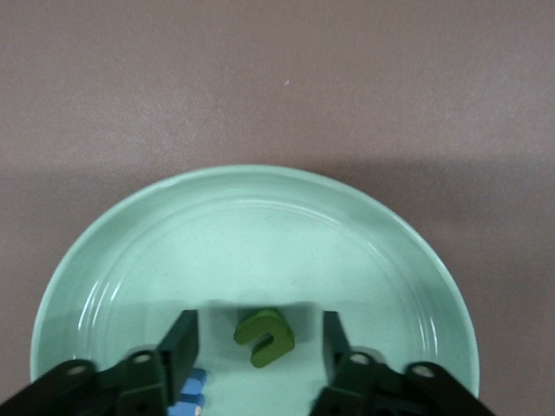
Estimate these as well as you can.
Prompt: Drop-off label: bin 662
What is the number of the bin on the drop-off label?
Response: The drop-off label gives bin 662.

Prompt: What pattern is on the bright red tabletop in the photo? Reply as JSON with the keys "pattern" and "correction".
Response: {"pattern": null, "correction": "The tabletop is not bright red; it is a plain dull brownish colour."}

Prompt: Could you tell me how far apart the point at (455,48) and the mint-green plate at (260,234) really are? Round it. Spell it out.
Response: twelve centimetres

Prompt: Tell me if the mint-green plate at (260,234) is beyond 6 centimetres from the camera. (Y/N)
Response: Y

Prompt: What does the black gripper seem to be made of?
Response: It seems to be made of hard plastic with metal screws.

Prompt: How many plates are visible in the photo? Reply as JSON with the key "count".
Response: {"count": 1}

